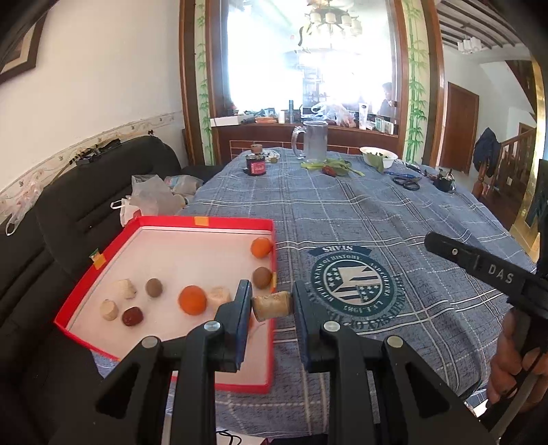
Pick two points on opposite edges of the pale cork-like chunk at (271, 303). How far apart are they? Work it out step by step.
Actual size: about 1.4 cm
Edges: (270, 293), (274, 318)
Size in the image = sqrt((274 - 270)^2 + (318 - 293)^2) = 25 px
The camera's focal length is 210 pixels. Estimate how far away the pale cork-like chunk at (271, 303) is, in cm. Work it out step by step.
Distance from the camera = focal length * actual size / size in the image = 210 * 1.4 / 25 = 11.8 cm
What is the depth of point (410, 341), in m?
0.174
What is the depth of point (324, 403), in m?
0.136
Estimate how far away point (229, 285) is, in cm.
25.6
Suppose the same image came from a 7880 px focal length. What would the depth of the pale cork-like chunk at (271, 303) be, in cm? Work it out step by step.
Distance from the camera = focal length * actual size / size in the image = 7880 * 1.4 / 25 = 441.3 cm
